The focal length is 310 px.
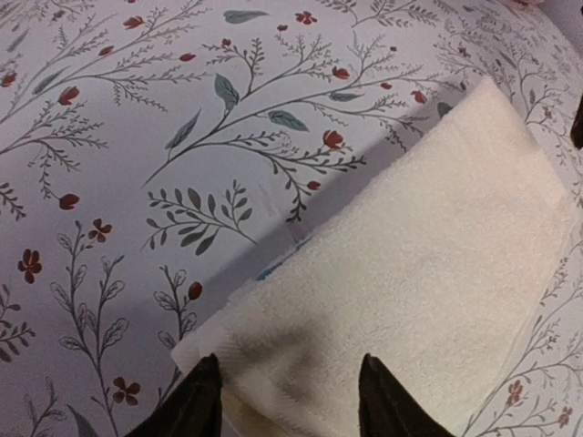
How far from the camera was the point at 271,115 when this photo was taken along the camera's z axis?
163 mm

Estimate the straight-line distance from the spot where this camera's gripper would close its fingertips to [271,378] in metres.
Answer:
0.013

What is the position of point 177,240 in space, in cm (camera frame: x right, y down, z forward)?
(-5.1, 1.2, 13.5)

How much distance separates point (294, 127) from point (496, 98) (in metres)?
0.136

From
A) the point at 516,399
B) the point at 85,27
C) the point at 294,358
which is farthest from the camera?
the point at 85,27

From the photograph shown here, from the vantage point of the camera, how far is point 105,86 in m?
0.156

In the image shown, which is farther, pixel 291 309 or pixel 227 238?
pixel 227 238

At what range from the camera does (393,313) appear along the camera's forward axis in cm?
12.2

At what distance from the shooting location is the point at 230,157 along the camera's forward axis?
0.497 ft

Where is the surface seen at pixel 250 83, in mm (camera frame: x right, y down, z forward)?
(-23, -76, 169)

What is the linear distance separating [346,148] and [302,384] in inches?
4.64

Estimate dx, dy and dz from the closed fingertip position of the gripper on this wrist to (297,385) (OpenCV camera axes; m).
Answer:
(0.003, 0.012, 0.010)

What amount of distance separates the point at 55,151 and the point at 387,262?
7.19 inches

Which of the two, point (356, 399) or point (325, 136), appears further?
point (325, 136)

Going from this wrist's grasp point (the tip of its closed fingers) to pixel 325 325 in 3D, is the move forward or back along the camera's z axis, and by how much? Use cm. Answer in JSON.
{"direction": "forward", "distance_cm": 1.9}

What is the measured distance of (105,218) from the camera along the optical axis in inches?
5.20

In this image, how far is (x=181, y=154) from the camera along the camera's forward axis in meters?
0.148

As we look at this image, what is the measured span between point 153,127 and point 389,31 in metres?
0.189

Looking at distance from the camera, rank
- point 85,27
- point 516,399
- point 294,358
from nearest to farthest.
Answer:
point 294,358
point 516,399
point 85,27

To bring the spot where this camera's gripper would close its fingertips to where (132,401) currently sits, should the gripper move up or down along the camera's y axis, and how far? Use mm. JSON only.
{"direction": "down", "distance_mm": 30}

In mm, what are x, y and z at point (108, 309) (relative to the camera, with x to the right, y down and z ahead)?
(-81, 43, 120)

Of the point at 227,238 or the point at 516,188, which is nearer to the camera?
the point at 227,238

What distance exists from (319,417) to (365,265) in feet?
0.212

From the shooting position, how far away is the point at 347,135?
0.544ft

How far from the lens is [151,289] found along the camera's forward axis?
12.6 cm

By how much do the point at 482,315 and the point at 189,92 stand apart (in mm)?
199

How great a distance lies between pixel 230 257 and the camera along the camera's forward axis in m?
0.136
